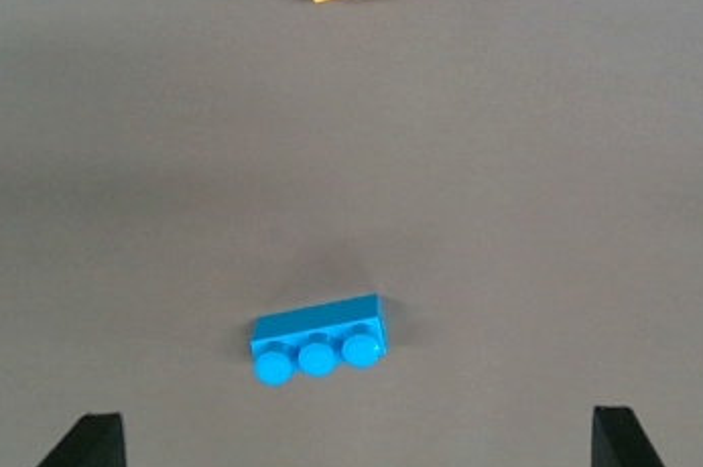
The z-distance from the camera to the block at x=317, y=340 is 56 centimetres.
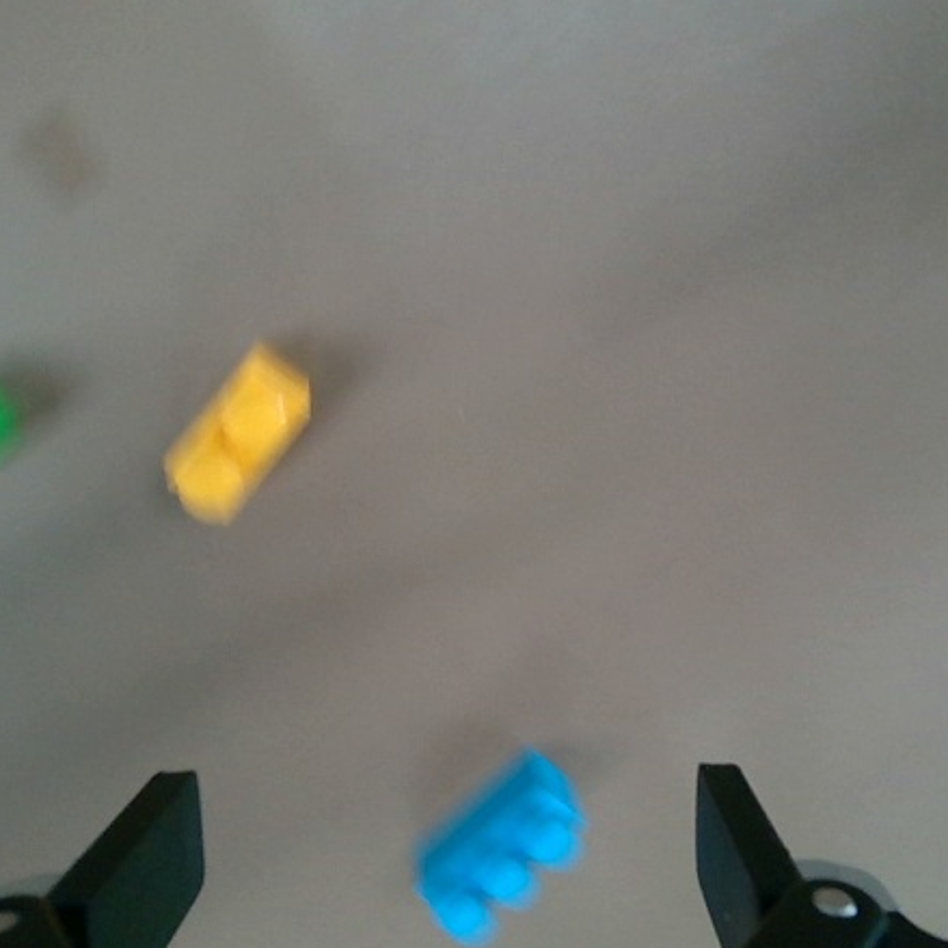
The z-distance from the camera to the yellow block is 35 centimetres.
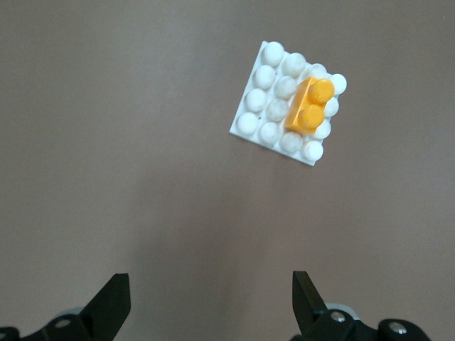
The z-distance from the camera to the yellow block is 32 centimetres.
